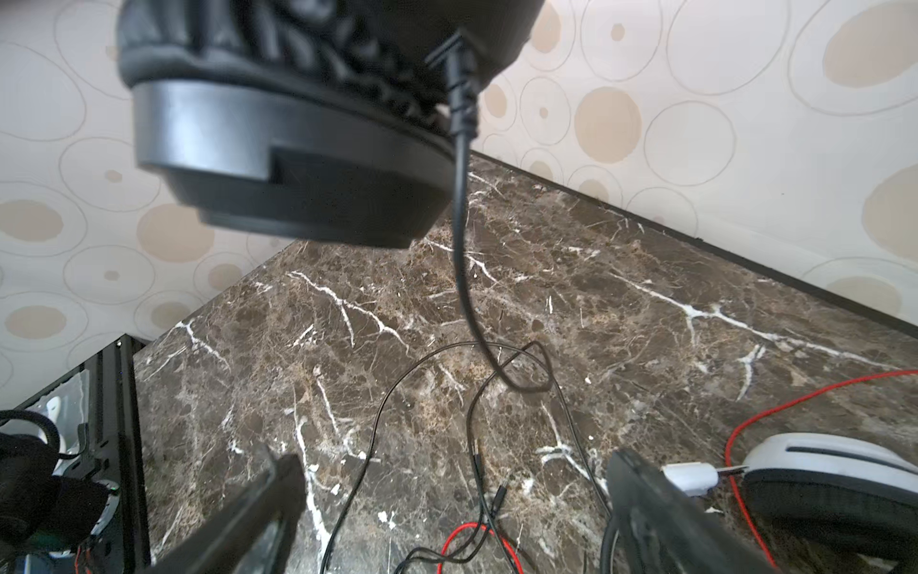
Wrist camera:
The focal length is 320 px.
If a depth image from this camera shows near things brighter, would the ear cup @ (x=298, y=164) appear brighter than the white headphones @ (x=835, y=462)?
yes
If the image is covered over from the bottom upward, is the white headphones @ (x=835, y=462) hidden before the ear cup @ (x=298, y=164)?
yes
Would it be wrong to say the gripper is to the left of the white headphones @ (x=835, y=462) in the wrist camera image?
no
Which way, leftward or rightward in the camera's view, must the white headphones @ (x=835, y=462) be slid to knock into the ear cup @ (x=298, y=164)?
leftward
